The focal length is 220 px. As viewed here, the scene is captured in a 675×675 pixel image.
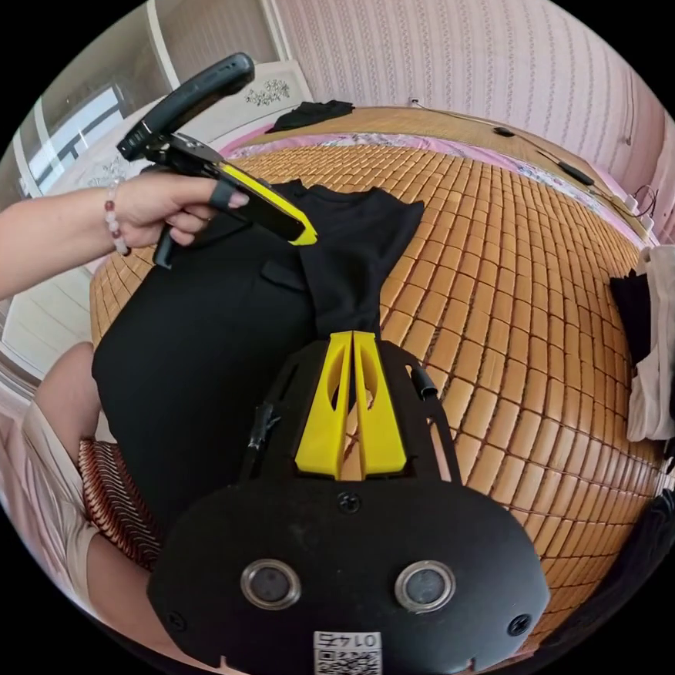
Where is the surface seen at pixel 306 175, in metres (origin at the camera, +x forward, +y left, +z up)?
(0.431, 0.081, 0.388)

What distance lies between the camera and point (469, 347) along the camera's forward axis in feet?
0.582

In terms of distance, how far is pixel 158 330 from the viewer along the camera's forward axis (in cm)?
27.1

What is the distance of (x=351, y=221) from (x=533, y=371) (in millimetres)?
298

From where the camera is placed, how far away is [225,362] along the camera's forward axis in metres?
0.219

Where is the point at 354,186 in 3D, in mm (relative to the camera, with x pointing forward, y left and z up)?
(353, -28, 288)

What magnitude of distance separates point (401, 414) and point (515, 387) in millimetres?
160

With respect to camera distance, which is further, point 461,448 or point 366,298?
point 366,298

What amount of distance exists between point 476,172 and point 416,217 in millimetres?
285

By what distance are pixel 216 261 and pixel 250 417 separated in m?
0.263

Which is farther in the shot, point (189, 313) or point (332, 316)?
point (189, 313)

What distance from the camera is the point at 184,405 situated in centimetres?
20.4

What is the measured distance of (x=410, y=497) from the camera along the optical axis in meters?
0.043

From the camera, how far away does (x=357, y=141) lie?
529mm

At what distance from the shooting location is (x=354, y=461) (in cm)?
15.5

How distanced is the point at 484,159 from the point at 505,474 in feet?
2.231

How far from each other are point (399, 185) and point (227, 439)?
46.4 cm

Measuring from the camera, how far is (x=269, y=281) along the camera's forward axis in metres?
0.261

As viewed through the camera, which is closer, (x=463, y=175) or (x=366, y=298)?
(x=366, y=298)

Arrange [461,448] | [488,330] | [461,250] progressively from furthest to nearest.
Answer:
1. [461,250]
2. [488,330]
3. [461,448]

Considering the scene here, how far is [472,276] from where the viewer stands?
213mm

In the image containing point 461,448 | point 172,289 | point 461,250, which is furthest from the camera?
point 172,289

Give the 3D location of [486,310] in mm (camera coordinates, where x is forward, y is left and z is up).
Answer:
(192, -156, 29)
